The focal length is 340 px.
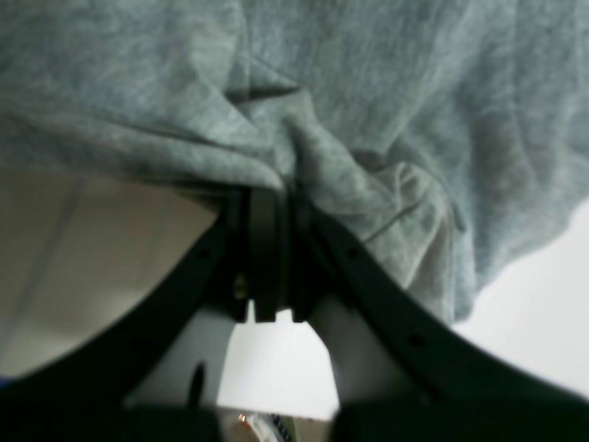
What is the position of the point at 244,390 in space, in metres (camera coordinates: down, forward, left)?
(0.085, 0.169, 0.026)

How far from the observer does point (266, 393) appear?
0.564 ft

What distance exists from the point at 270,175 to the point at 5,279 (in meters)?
0.121

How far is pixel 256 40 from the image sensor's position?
0.105m

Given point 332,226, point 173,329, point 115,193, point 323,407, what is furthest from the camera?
point 323,407

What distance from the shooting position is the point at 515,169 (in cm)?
13.0

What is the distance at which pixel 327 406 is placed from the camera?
0.182 meters

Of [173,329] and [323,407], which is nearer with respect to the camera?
[173,329]

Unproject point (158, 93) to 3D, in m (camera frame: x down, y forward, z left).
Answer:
(-0.038, 0.098, 0.041)

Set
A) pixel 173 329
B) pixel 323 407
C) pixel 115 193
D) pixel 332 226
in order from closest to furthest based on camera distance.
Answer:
pixel 173 329
pixel 332 226
pixel 115 193
pixel 323 407

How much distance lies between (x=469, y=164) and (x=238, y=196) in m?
0.089

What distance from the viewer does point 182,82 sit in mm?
98

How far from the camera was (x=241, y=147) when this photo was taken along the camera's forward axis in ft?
0.346

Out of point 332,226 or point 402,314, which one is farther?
point 332,226

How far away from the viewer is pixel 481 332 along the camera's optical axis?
18.5 cm

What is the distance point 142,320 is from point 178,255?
8.1cm

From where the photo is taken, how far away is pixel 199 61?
9.8 centimetres

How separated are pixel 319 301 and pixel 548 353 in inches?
7.22

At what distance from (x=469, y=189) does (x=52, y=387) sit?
0.456 feet

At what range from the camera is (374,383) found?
2.55 inches

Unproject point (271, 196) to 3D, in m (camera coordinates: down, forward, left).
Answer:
(-0.007, 0.099, 0.007)

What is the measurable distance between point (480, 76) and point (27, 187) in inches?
6.78

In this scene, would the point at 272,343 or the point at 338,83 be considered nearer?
the point at 338,83
